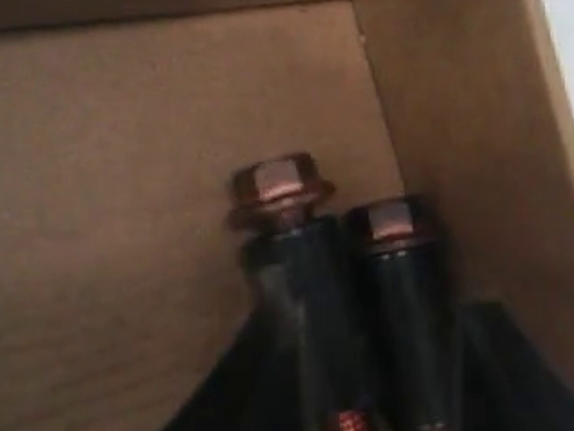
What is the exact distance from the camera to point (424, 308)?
17.1 centimetres

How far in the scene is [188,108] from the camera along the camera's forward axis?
17.7 cm

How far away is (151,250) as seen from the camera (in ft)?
0.559

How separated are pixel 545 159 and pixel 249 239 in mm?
58

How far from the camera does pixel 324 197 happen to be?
6.89 inches

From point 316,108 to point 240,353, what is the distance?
0.308 feet

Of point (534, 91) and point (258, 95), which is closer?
point (534, 91)

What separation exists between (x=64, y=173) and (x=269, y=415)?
88 millimetres

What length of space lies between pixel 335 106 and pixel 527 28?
0.165 feet

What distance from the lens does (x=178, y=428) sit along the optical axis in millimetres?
89

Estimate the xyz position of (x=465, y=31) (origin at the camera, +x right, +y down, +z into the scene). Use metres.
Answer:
(0.034, -0.035, 0.165)

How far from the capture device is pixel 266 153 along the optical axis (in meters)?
0.182

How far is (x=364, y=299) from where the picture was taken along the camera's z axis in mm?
174

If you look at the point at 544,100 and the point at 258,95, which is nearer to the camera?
the point at 544,100

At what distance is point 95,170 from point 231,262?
3.1 cm

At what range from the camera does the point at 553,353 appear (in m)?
0.161

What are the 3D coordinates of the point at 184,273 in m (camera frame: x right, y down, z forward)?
(-0.019, 0.011, 0.173)

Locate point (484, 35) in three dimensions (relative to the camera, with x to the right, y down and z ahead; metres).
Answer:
(0.037, -0.033, 0.161)

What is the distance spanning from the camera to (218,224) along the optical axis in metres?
0.176
